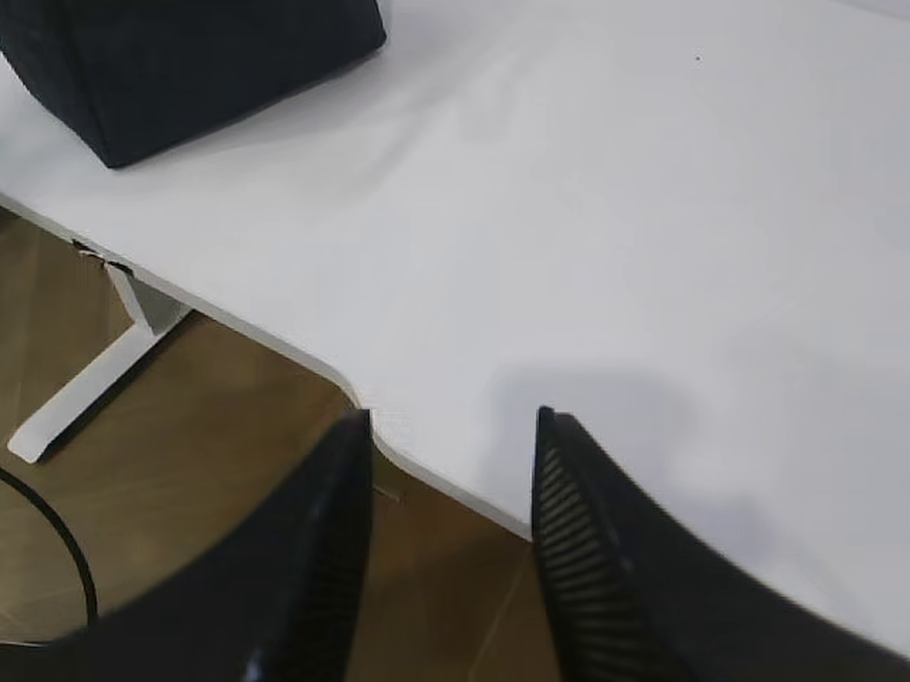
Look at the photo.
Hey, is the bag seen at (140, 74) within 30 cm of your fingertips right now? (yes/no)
No
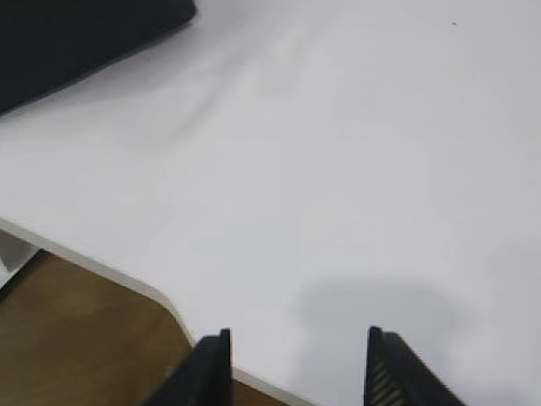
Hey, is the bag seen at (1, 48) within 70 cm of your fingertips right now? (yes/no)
Yes
